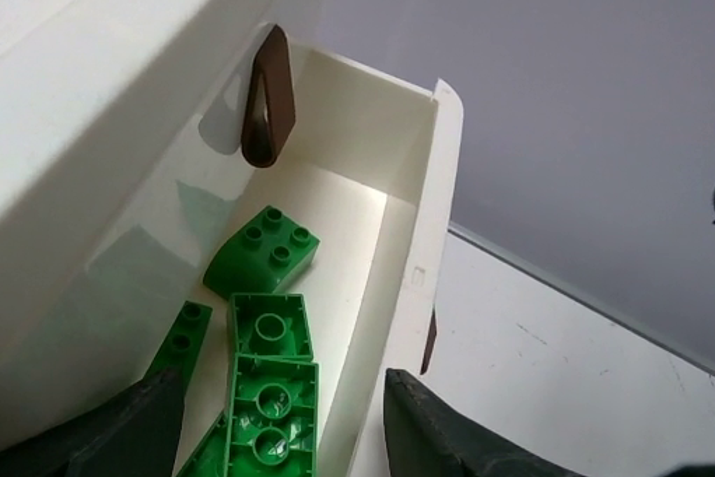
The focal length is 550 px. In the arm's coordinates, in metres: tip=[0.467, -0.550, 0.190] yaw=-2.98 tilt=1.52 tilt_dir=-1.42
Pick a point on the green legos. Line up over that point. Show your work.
Green legos: at (272, 423)
Where the gripper would land: (252, 456)
Offset right in the image ≈ 0.006 m
Offset up in the image ≈ 0.012 m
Image right, in the arm's axes = (cos(yaw), sin(yaw)) = (cos(-2.98), sin(-2.98)) = (-0.987, -0.161)
Image up, in the arm's axes = (-sin(yaw), cos(yaw)) = (0.161, -0.987)
Move = offset right × image right + offset up × image up = 0.006 × (-0.987, -0.161) + 0.012 × (0.161, -0.987) = (-0.004, -0.013) m
Target = tip + move = (0.467, -0.550) + (-0.004, -0.013) = (0.463, -0.563) m
Distance to move = √((-0.004)² + (-0.013)²) = 0.014 m
Lined up before the move (within 0.02 m)? 0.014 < 0.02, so yes
